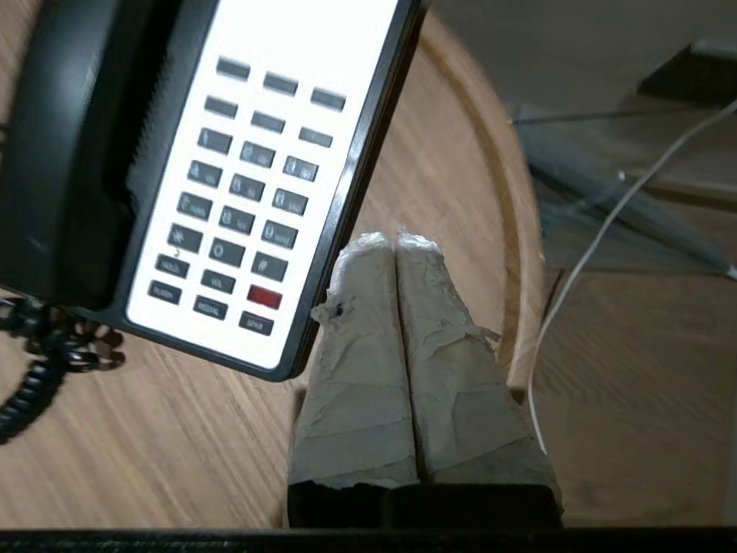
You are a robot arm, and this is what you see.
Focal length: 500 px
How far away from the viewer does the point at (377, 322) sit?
9.5 cm.
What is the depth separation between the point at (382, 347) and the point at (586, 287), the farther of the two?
75.5 cm.
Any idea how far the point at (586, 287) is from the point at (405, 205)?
68.2 cm.
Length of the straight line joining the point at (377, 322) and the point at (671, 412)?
93.5 cm.
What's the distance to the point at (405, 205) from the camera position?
26.1 cm.
